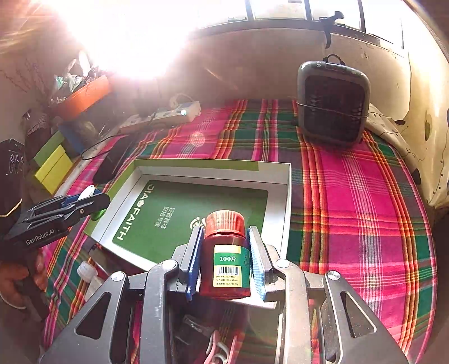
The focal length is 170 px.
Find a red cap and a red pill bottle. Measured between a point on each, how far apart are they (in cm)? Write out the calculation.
Red cap: at (222, 220), depth ~ 10.5 cm
Red pill bottle: at (225, 247), depth ~ 9.1 cm
Difference in the image plane ~ 1.3 cm
Depth difference = 10.5 - 9.1 = 1.4 cm
Distance = sqrt(difference in the image plane**2 + depth difference**2) = sqrt(1.3**2 + 1.4**2) = 1.9 cm
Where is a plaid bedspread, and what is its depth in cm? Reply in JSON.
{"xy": [359, 220], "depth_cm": 15.3}
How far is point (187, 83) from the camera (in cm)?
42.2
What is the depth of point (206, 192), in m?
0.23
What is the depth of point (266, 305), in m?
0.10
